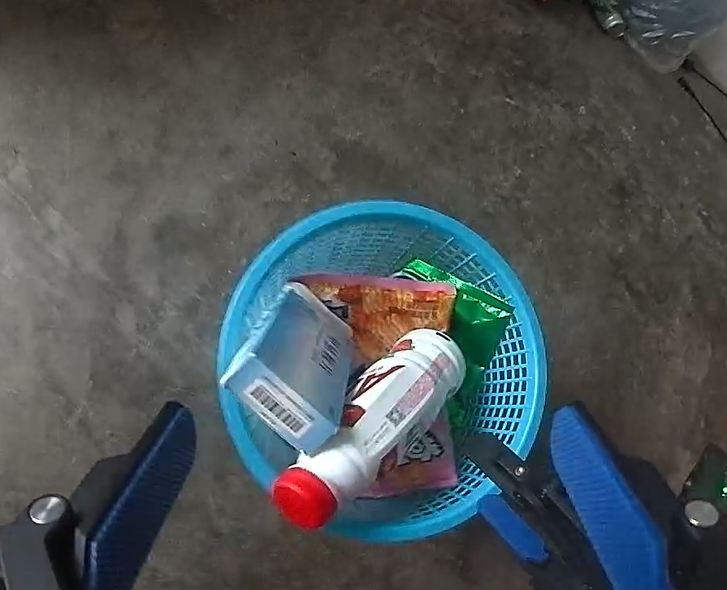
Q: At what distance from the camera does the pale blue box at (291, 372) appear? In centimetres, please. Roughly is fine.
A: roughly 32 centimetres
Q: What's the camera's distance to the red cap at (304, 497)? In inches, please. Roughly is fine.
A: roughly 11 inches
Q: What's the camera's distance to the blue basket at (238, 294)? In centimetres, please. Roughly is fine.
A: roughly 33 centimetres
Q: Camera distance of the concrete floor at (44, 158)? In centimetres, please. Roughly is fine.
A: roughly 50 centimetres
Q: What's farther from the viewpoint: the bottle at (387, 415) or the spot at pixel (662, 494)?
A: the bottle at (387, 415)
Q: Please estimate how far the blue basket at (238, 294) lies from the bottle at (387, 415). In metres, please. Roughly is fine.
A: roughly 0.13 metres
